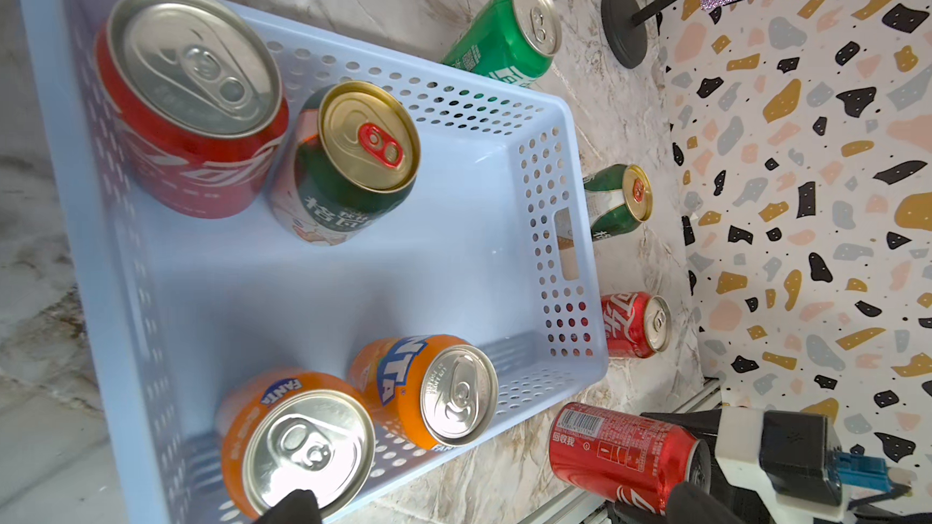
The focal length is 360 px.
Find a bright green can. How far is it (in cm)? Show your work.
Pixel: (507, 47)
Endpoints: (478, 13), (548, 68)
Span in pixels = sqrt((548 - 478)^2 + (68 - 13)^2) = 89 px
Physical span: about 6.6 cm
Distance from the camera = focal length * physical span / span in pixels = 360 * 6.6 / 89 = 26.7 cm
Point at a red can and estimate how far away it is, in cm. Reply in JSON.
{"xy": [625, 456], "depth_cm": 26.7}
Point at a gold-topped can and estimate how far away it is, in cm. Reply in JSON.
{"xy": [346, 172], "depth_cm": 17.8}
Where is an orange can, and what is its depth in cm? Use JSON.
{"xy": [425, 380], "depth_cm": 19.7}
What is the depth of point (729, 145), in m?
0.669
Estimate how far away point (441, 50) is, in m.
0.357
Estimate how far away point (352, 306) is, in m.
0.284
